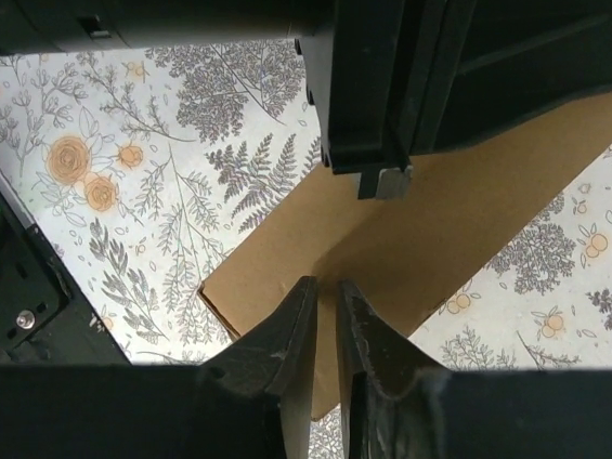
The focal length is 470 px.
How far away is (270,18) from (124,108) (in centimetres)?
33.2

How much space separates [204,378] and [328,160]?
5.9cm

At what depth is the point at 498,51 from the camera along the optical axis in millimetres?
97

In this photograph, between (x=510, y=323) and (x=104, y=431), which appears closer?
(x=104, y=431)

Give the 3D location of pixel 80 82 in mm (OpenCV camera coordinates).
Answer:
(-182, -119, 386)

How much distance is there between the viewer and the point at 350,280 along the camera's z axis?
0.454 feet

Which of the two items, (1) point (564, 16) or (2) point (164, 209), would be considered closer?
(1) point (564, 16)

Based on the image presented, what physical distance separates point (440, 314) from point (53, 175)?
32.3 cm

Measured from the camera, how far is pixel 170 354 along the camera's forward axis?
0.363 metres

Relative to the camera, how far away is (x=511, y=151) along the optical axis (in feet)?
0.464

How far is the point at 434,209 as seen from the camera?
5.75 inches

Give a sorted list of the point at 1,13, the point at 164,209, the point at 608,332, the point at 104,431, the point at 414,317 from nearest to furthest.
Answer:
the point at 104,431 < the point at 1,13 < the point at 414,317 < the point at 608,332 < the point at 164,209

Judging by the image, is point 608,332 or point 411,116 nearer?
point 411,116

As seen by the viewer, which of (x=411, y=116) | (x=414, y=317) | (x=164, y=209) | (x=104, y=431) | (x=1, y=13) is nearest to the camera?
(x=104, y=431)

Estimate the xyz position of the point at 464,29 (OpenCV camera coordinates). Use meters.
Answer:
(0.029, -0.036, 0.083)

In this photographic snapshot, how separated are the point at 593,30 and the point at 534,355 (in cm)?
25.2

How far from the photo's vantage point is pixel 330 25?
2.84 inches

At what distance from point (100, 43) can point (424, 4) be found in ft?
0.182

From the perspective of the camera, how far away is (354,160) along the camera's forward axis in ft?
0.292

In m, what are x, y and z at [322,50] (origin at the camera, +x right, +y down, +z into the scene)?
(0.003, -0.031, 0.081)

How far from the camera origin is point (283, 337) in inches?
3.76

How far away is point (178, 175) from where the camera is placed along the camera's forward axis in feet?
1.197

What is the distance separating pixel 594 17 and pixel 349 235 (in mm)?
86
